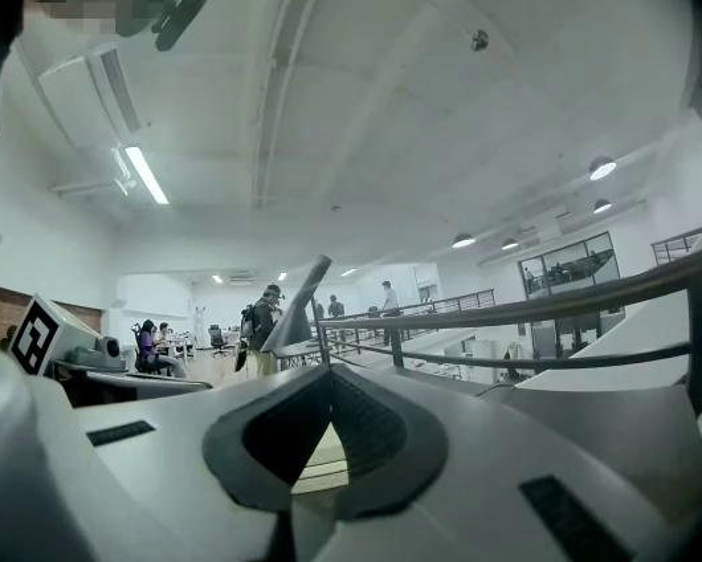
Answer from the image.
The estimated depth of the spot at (154, 357) from the camera is 7.4 feet.
The estimated depth of the spot at (188, 167) from the camera is 7.2 feet.
The estimated depth of the spot at (225, 192) from the camera is 9.8 feet.
The estimated depth of the spot at (243, 237) from the camera is 11.5 feet.
The estimated depth of the spot at (188, 247) from the camera is 10.0 feet.
The estimated depth of the spot at (322, 220) from the camera is 13.6 feet.
